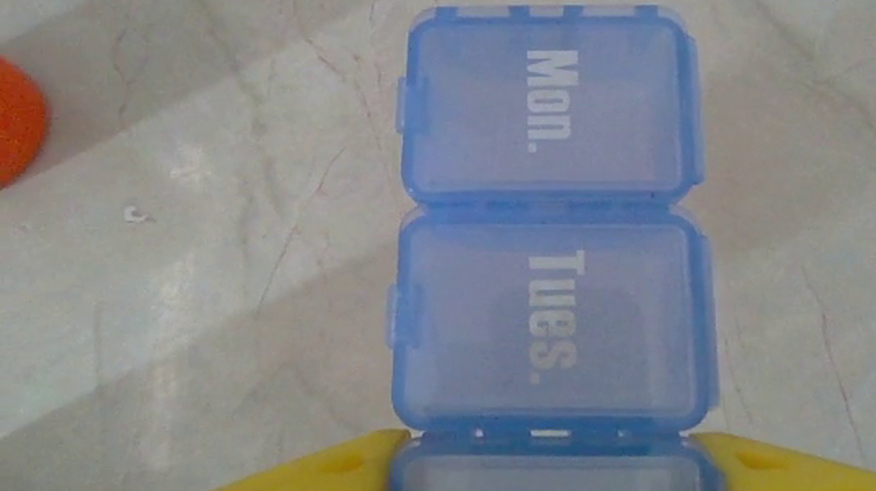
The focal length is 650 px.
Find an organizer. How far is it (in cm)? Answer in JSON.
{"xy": [550, 331], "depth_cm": 7.6}
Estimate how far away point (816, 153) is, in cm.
21.4
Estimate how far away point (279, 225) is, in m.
0.21
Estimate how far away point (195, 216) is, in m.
0.21
